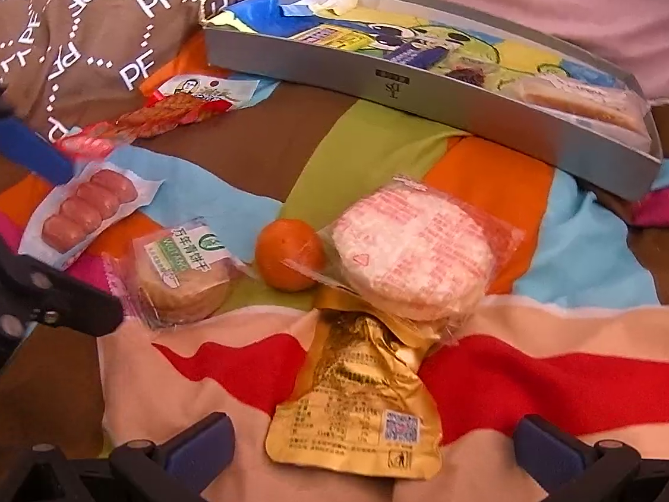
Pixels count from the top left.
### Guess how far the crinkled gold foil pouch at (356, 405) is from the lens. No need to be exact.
The crinkled gold foil pouch at (356, 405) lies at roughly 16 centimetres from the camera.

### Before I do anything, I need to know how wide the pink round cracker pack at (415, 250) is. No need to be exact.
The physical width of the pink round cracker pack at (415, 250) comes out to 8 centimetres.

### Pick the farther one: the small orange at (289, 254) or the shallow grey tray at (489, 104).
Of the small orange at (289, 254) and the shallow grey tray at (489, 104), the one with the larger depth is the shallow grey tray.

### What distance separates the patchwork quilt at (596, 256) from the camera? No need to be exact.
The camera sees the patchwork quilt at (596, 256) at a depth of 22 centimetres.

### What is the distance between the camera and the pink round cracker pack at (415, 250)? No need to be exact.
The pink round cracker pack at (415, 250) appears at a camera distance of 19 centimetres.

